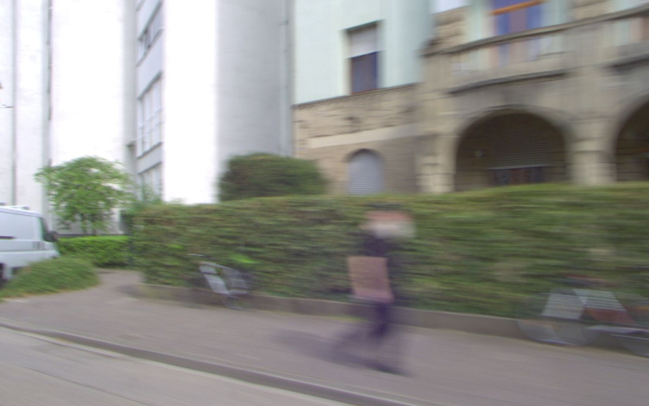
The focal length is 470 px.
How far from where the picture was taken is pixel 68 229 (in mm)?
23184

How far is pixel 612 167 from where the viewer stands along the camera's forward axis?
34.2 feet

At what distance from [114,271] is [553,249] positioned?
1543 centimetres

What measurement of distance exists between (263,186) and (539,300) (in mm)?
5734

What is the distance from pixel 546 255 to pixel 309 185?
5084 millimetres

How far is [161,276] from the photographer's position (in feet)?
32.6

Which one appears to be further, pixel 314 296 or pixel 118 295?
pixel 118 295

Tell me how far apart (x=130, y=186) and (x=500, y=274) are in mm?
20351

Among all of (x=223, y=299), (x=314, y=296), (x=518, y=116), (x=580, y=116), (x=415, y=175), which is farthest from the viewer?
(x=415, y=175)

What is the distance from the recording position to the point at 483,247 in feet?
21.2

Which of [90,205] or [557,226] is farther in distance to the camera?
[90,205]

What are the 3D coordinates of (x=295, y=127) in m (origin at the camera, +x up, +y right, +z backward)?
(2.36, -0.98, -15.47)

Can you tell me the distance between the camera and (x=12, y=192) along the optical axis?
3268 cm

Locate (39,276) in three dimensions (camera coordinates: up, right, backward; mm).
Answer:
(-1783, -7178, -11393)

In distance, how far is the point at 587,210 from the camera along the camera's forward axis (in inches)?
230

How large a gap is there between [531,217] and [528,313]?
1.19m

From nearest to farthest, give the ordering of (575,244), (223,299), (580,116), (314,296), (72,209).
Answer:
(575,244) → (314,296) → (223,299) → (580,116) → (72,209)

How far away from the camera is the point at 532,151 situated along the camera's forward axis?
37.6ft

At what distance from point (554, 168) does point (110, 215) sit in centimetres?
1798

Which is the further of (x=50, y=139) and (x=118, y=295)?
(x=50, y=139)

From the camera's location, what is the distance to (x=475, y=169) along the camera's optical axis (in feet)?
39.1

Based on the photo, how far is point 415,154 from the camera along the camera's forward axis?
522 inches

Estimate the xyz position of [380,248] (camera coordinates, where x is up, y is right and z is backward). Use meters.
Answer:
(-0.45, 0.57, -4.86)
